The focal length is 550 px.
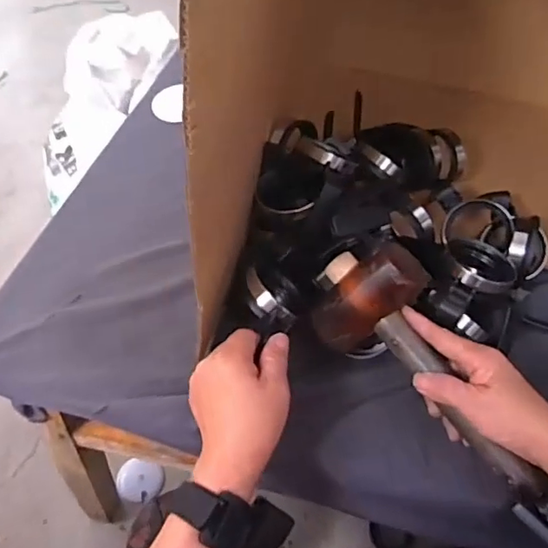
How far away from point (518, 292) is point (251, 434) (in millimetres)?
328

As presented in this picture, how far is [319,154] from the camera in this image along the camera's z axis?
568 mm

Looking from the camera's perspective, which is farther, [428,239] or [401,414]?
[428,239]

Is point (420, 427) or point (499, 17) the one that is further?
point (499, 17)

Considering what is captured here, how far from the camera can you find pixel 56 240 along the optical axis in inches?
23.43

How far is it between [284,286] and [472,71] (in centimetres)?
75.6

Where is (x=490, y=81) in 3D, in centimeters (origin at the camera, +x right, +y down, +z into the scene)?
(40.9, -36.3, 104.3)

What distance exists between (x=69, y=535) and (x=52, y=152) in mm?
715

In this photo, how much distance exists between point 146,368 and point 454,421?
27.2cm

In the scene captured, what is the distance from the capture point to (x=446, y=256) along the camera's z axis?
51.6cm

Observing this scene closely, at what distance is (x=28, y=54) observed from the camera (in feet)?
5.703

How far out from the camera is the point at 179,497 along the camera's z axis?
38.0 centimetres

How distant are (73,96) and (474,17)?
0.763 m

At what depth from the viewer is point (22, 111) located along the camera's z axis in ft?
5.039

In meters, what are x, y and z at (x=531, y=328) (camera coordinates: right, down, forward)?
(0.259, 0.055, 0.555)

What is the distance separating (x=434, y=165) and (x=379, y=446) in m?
0.345

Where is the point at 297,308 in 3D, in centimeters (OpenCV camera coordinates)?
(2.3, 3.3, 52.4)

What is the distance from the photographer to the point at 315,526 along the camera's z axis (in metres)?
0.885

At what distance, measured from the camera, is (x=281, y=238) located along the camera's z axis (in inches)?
21.84

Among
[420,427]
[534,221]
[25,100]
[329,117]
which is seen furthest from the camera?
[25,100]

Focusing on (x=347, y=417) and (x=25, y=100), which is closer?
(x=347, y=417)

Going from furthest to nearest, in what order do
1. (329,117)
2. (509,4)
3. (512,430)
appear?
(509,4)
(329,117)
(512,430)

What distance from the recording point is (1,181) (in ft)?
4.487
